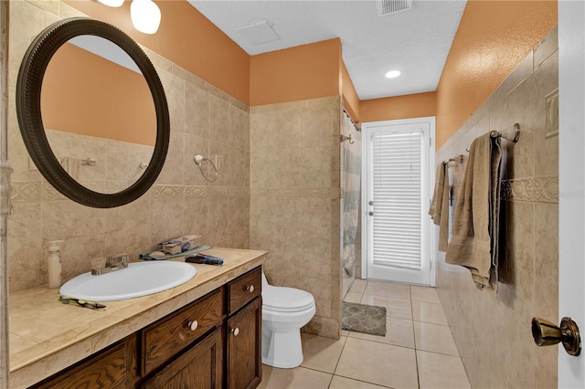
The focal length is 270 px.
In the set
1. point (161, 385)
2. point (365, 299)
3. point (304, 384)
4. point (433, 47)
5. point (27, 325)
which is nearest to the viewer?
point (27, 325)

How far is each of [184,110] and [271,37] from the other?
1.05 meters

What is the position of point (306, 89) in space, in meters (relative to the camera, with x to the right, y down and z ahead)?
(0.12, -0.90, 2.37)

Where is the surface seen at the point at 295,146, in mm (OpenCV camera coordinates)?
(28, -418, 2395)

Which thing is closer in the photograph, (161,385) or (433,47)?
(161,385)

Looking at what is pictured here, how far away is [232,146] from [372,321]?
2.02 m

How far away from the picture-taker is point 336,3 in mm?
1896

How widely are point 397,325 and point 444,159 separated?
1.62 m

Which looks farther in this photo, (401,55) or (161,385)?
(401,55)

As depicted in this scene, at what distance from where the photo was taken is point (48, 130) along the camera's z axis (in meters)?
1.09

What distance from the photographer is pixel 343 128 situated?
249cm

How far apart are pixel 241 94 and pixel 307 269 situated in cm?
165

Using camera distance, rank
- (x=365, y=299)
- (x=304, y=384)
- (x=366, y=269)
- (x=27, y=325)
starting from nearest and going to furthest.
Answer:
(x=27, y=325), (x=304, y=384), (x=365, y=299), (x=366, y=269)

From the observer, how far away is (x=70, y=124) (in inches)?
46.1

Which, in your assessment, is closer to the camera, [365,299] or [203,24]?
[203,24]

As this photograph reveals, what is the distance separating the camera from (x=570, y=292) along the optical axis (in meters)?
0.47

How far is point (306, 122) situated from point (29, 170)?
70.9 inches

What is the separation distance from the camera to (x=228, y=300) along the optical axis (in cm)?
131

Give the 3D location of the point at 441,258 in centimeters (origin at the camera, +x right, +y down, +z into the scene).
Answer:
(152, 66, 280)

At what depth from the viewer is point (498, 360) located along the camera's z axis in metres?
1.28

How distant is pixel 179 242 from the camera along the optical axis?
159cm

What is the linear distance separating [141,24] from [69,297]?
132 cm

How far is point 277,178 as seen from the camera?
2.46 metres
